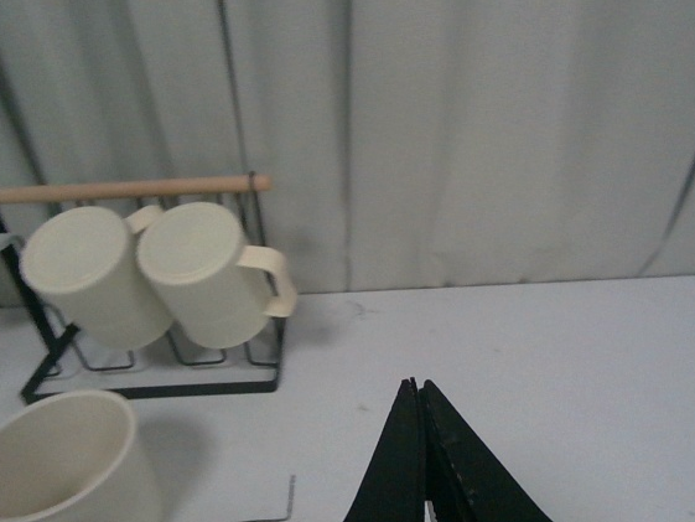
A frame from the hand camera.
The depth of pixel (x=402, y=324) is 517 millimetres.
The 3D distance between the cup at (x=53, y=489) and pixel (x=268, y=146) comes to 310 millimetres.
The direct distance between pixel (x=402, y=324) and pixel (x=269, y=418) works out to 174 millimetres.
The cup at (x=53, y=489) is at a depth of 332 millimetres.
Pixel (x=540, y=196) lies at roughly 489 millimetres from the camera.
